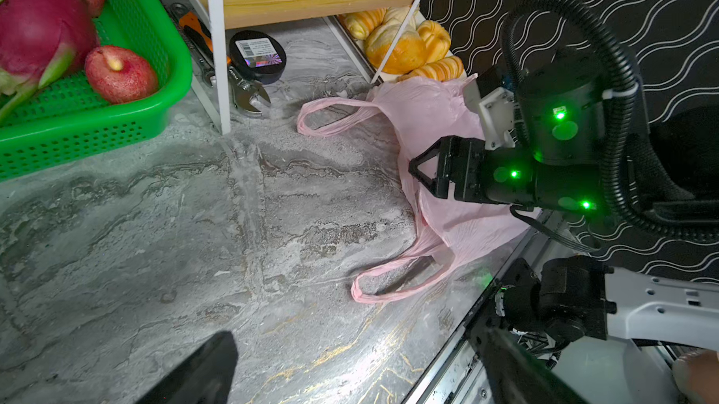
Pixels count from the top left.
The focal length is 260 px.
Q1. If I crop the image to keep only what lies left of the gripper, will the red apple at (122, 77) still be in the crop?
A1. Yes.

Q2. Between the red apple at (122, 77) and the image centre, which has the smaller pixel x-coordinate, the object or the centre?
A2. The object.

